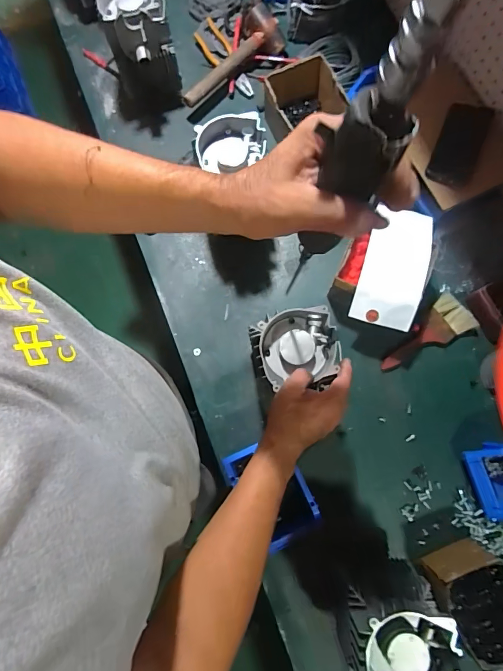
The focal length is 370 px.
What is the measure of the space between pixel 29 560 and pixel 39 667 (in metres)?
0.04

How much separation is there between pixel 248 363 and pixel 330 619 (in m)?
0.46

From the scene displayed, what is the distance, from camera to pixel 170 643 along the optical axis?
30.7 centimetres

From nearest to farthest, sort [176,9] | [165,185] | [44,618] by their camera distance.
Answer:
[44,618] < [165,185] < [176,9]

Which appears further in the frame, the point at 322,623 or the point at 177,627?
the point at 322,623

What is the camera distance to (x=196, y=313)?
753 millimetres

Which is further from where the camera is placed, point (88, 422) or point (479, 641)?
point (479, 641)

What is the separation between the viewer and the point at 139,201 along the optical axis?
0.985 ft

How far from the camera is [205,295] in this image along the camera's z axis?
75.9 cm

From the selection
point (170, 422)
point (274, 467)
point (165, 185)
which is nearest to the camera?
point (165, 185)

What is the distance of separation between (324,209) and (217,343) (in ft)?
1.69

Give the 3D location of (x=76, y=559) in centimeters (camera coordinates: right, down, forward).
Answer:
(-8.8, 11.3, 18.6)

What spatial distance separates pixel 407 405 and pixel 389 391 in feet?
0.14

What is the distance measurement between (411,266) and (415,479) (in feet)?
1.28

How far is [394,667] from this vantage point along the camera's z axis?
466mm

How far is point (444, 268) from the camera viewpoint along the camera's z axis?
0.74m

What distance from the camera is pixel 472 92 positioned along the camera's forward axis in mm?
733

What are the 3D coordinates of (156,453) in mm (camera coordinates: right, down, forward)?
(-79, 98, 308)

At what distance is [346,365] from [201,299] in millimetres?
353

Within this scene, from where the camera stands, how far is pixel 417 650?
1.519ft

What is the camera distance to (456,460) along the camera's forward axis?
687mm

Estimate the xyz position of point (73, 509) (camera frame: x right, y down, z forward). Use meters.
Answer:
(-0.095, 0.093, 0.198)

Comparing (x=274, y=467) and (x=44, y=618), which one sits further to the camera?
(x=274, y=467)
